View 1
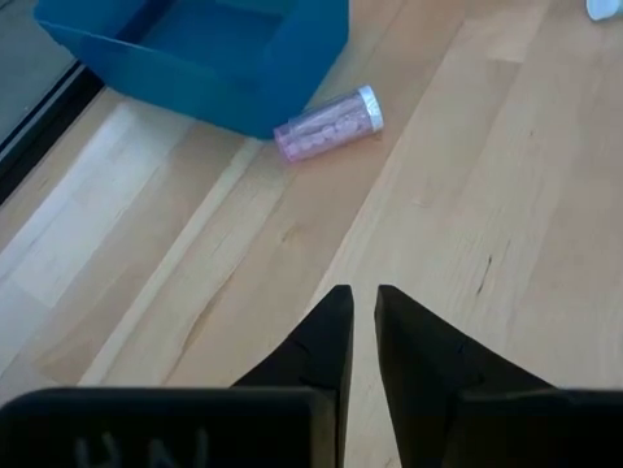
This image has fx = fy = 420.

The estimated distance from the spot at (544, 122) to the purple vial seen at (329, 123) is 12.4 cm.
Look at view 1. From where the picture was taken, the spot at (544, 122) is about 23.7 cm away.
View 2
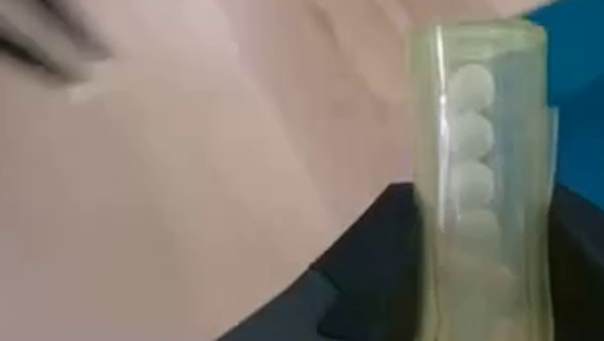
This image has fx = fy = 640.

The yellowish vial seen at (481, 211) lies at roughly 9.4 cm from the camera.
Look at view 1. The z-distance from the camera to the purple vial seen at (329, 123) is 24.6 cm.
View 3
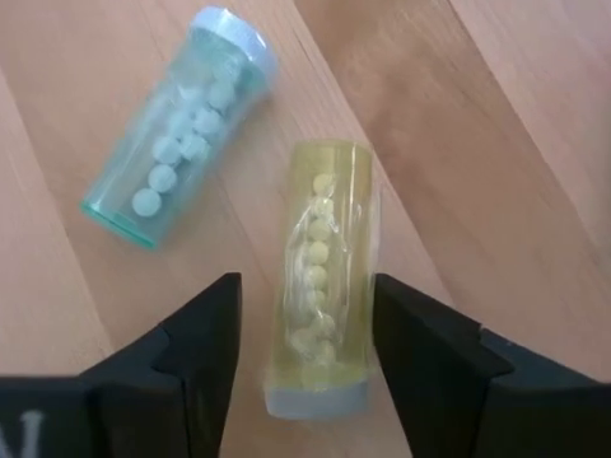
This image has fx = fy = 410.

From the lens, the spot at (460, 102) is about 13.4 cm away.
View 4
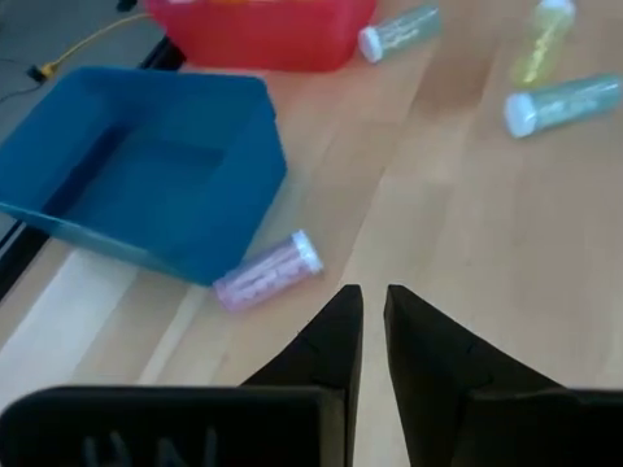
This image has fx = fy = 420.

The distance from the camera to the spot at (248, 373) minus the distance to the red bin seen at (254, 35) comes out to -11.3 cm.
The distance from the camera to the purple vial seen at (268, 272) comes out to 24.2 cm.
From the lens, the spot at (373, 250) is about 25.4 cm away.
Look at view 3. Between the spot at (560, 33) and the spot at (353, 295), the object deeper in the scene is the spot at (560, 33).
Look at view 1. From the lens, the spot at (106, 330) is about 23.5 cm away.
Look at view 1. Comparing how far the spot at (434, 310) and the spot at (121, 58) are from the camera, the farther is the spot at (121, 58).
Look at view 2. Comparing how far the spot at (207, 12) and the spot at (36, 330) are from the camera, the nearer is the spot at (36, 330).
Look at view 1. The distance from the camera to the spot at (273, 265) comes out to 23.3 cm.
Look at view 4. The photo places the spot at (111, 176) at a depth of 35.3 cm.
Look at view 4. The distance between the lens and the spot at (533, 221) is 23.5 cm.
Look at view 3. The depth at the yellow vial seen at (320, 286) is 10.6 cm.
